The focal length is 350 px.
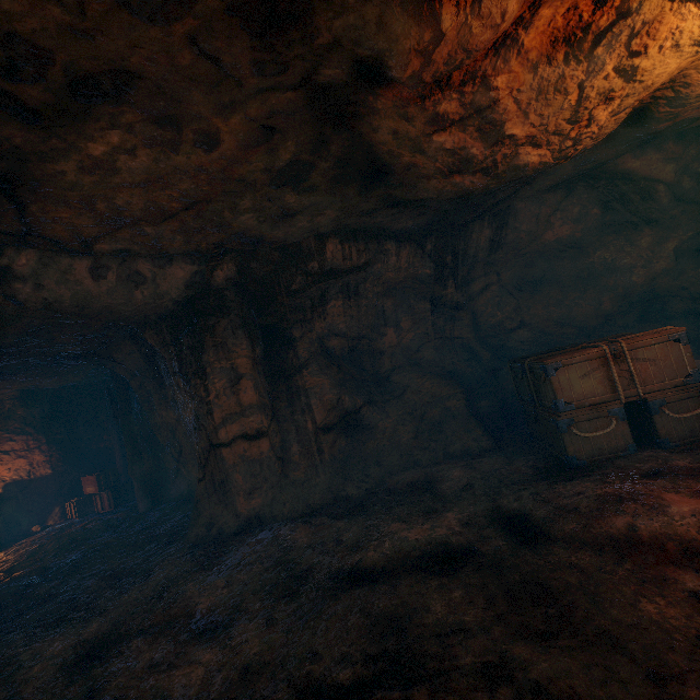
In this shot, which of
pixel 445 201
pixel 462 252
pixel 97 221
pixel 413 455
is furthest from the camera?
pixel 462 252

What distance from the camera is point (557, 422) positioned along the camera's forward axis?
219 inches

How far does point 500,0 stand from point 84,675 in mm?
7061

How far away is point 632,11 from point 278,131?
11.5 ft

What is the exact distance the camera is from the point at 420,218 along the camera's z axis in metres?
7.33

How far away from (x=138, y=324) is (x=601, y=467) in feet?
28.3

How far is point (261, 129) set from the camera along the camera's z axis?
395cm

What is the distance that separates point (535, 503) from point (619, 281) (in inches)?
259

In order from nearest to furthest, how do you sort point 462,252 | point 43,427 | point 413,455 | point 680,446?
point 680,446, point 413,455, point 462,252, point 43,427

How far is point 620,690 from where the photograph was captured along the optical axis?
2.01m

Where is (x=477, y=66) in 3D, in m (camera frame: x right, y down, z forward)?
(1.30, -2.89, 3.56)

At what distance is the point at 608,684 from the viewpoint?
2.05m

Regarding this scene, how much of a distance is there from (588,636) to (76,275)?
750cm

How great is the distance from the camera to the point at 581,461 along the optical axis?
18.0 ft

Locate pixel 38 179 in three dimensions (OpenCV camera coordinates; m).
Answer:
(-3.49, -1.91, 3.93)

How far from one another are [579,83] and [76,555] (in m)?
11.8

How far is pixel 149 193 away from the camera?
4555mm

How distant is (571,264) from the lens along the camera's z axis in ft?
29.5

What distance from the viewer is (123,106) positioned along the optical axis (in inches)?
130

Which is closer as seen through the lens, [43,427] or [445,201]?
[445,201]

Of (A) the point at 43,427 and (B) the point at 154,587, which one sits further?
(A) the point at 43,427

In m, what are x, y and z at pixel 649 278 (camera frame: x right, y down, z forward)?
(6.90, -1.65, 8.07)

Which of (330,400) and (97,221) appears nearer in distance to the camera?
(97,221)
